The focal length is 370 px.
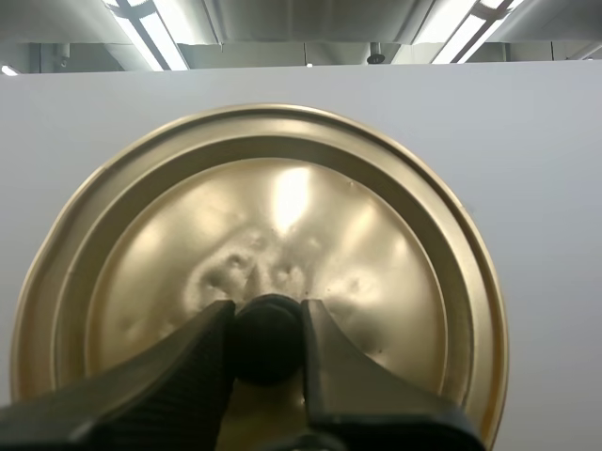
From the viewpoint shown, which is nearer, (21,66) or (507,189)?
(507,189)

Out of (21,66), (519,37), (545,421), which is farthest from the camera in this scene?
(21,66)

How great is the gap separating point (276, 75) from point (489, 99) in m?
0.264

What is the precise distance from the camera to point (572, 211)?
425 millimetres

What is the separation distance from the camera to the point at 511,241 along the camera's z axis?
418 mm

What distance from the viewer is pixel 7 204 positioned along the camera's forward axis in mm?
399

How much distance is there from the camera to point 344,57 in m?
2.938

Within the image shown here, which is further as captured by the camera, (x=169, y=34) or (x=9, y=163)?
(x=169, y=34)

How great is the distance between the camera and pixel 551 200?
426mm

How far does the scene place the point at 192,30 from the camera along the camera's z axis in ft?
9.499

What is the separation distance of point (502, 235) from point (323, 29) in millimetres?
2765

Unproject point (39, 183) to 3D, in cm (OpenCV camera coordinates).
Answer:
(-30.0, -4.6, 40.4)

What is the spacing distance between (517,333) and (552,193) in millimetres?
169

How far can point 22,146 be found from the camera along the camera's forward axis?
410 mm

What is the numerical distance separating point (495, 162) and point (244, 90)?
31.0cm

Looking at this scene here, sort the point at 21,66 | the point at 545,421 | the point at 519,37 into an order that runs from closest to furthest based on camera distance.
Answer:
the point at 545,421 < the point at 519,37 < the point at 21,66

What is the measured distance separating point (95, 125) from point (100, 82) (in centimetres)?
5.6

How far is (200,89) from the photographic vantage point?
43.3 centimetres

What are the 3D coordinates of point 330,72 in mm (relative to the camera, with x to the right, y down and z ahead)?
(28, -185, 443)

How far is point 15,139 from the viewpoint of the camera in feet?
1.347

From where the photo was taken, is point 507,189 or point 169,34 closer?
point 507,189

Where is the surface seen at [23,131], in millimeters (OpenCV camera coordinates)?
(-325, -107, 413)

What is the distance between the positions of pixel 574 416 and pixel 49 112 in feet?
2.230
